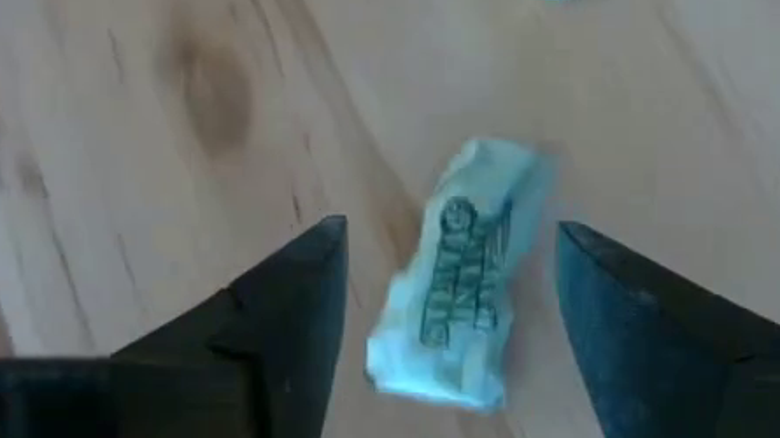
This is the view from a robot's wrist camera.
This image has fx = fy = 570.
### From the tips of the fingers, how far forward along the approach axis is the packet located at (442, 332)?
9 millimeters

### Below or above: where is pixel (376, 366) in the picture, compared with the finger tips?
below

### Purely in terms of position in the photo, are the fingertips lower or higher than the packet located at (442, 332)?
higher

